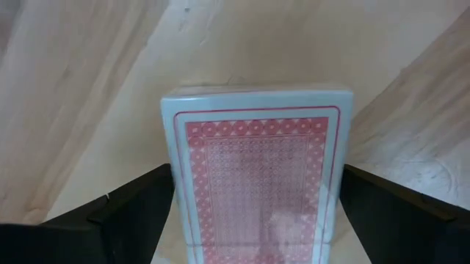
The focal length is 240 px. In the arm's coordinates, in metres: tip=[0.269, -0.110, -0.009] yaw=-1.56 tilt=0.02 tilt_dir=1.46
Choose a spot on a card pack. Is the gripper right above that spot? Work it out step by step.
Card pack: pixel (256, 176)
Spot straight below the gripper: (258, 175)
Error right in the picture ≈ -0.002 m
Error up in the picture ≈ 0.008 m
Picture right, in the arm's axes = (cos(yaw), sin(yaw)) = (cos(-1.56), sin(-1.56)) = (0.011, -1.000)
Picture up, in the arm's axes = (-sin(yaw), cos(yaw)) = (1.000, 0.011)
Move = error right * picture right + error up * picture up = -0.002 * (0.011, -1.000) + 0.008 * (1.000, 0.011) = (0.008, 0.002) m
New position = tip + move = (0.269, -0.110) + (0.008, 0.002) = (0.277, -0.108) m
Distance to move = sqrt(0.008^2 + 0.002^2) = 0.008 m
Lined up (within 0.02 m)? 0.008 < 0.02, so yes
